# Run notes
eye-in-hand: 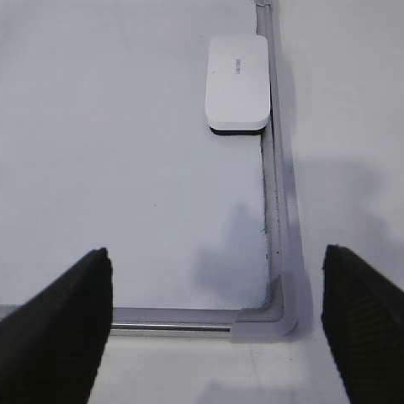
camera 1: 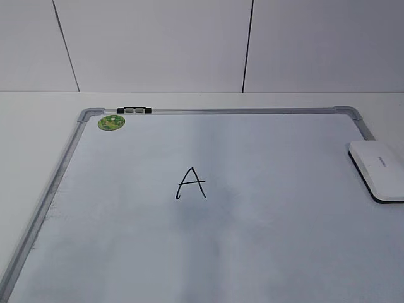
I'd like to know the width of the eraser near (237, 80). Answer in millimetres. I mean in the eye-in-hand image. 61
